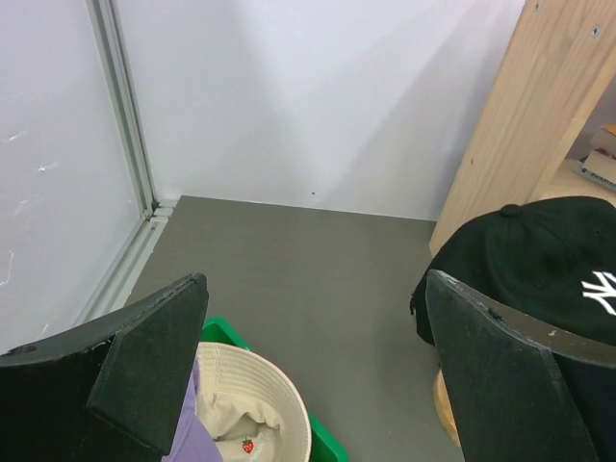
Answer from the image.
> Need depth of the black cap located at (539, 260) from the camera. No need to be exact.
0.33 metres
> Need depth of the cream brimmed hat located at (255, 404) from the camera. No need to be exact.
0.43 metres
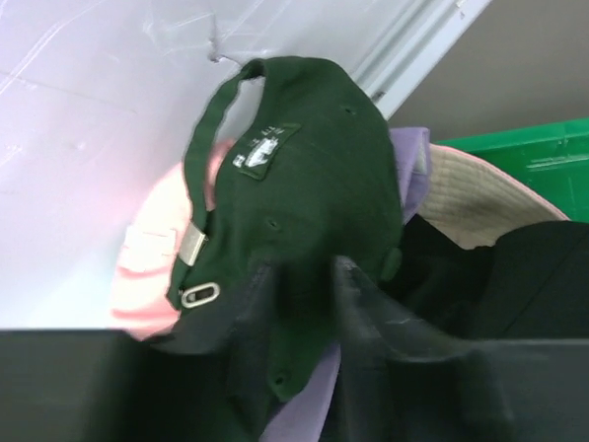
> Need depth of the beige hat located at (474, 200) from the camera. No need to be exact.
0.24 metres
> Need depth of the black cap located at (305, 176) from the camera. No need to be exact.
0.16 metres
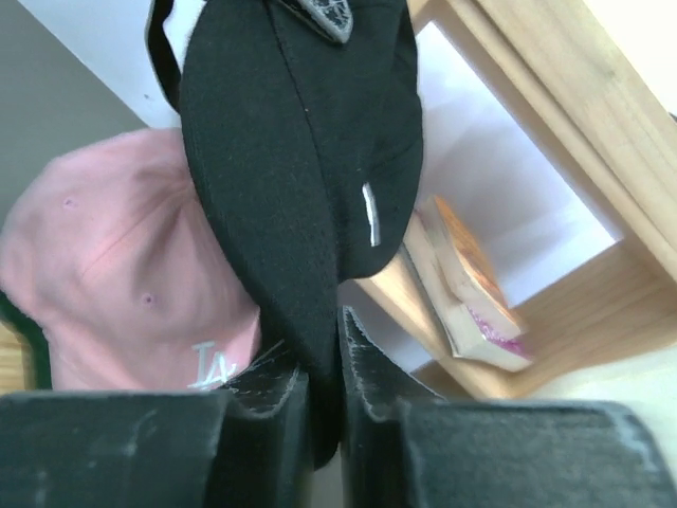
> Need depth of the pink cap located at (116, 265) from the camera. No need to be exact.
0.20 metres
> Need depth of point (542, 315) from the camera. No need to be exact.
0.55 metres
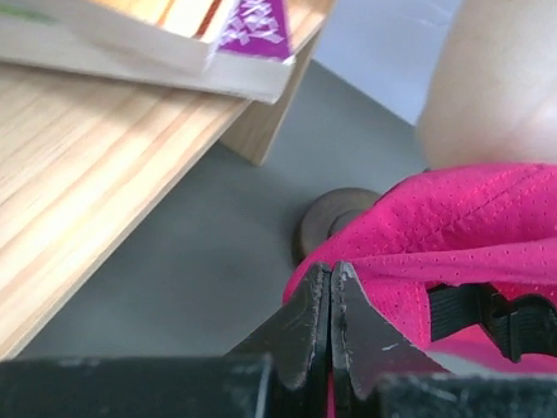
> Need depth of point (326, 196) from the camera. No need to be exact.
0.54 metres
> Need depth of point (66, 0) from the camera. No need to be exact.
0.23 metres
